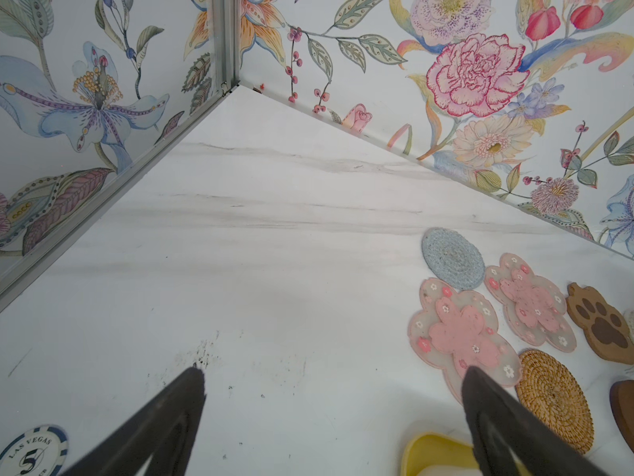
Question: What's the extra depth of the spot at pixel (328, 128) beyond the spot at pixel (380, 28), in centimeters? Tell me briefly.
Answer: About 8.4 cm further away.

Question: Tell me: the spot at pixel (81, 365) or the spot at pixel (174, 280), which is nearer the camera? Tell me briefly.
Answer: Closer: the spot at pixel (81, 365)

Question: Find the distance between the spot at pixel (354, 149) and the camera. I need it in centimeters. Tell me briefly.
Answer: It's 50.8 cm away.

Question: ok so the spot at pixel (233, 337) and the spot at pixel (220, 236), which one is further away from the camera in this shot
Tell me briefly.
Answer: The spot at pixel (220, 236) is more distant.

